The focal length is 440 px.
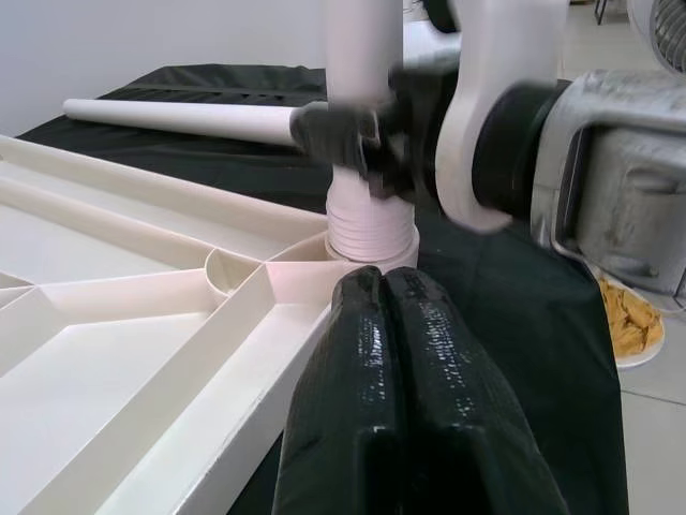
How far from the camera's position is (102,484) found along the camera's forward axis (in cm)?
16.3

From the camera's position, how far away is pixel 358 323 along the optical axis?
2.73 inches

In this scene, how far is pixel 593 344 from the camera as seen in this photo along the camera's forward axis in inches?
9.70

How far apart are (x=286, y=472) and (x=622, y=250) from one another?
0.10 metres

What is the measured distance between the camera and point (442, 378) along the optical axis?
0.201 ft

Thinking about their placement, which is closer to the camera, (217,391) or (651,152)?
(651,152)

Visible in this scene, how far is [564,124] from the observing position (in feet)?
0.37

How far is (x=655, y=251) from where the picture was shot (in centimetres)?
10.4

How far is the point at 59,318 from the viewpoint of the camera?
24.7cm

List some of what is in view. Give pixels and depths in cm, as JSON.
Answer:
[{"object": "corner socket", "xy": [403, 255], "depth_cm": 23.5}]

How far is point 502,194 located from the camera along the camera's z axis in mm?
133

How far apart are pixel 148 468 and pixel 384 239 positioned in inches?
5.74

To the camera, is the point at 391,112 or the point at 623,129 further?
the point at 391,112

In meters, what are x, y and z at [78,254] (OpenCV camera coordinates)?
(-0.188, 0.000, 0.306)

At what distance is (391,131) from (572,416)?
0.556ft

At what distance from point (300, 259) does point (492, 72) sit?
5.99 inches

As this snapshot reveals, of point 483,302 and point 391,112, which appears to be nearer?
point 391,112

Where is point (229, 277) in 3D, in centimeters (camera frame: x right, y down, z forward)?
(-6.7, 1.3, 25.2)
